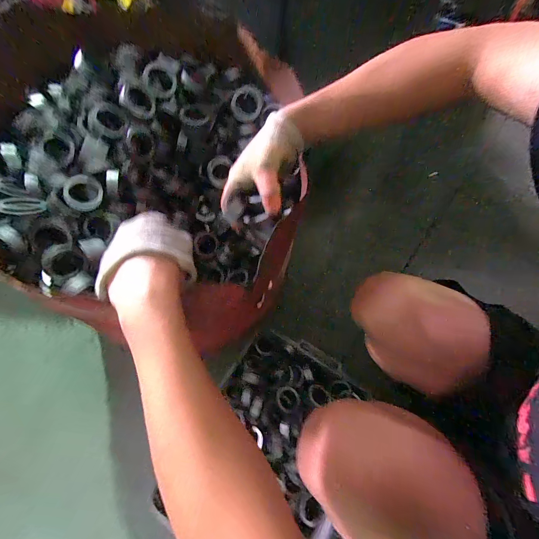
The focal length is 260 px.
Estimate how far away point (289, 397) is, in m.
0.56
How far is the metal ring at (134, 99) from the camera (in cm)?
44.4
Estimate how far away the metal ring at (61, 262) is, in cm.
37.8
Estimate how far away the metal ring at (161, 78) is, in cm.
46.1
